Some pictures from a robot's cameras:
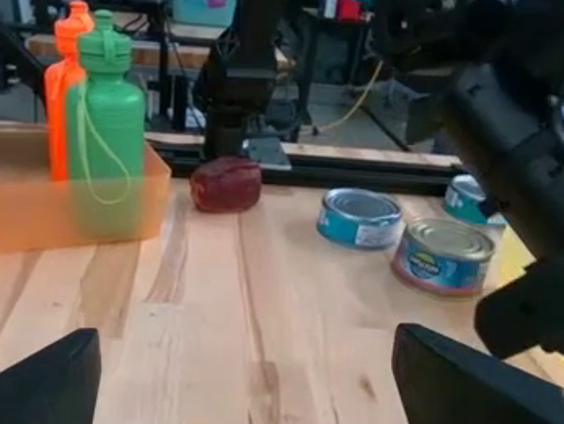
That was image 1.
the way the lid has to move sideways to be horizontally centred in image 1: right.
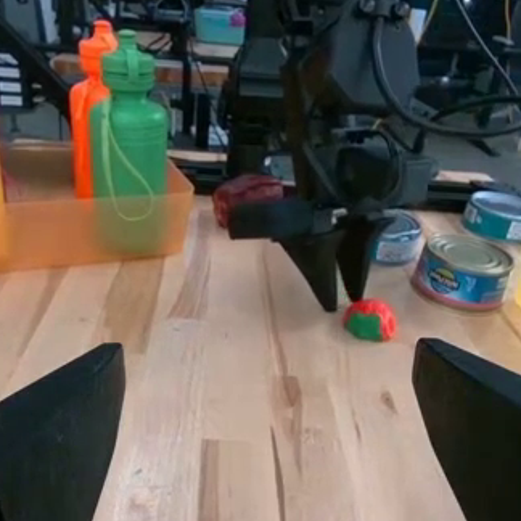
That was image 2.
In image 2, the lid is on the left.
